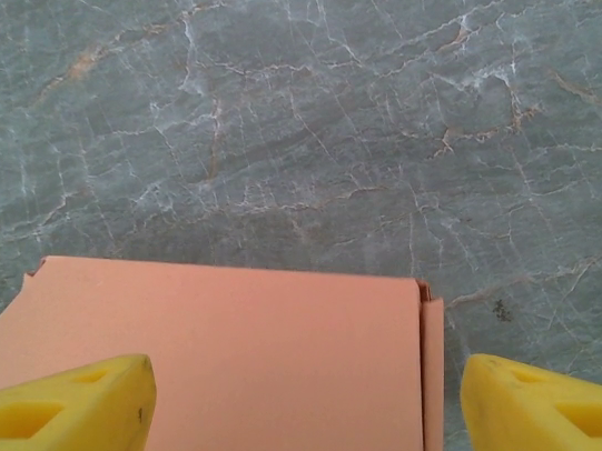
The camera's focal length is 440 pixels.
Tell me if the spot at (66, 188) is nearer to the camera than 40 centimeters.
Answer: yes
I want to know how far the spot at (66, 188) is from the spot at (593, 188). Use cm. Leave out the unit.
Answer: 24.4
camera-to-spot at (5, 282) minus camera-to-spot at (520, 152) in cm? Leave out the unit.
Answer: 3.4
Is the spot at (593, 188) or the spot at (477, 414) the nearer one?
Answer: spot at (477, 414)
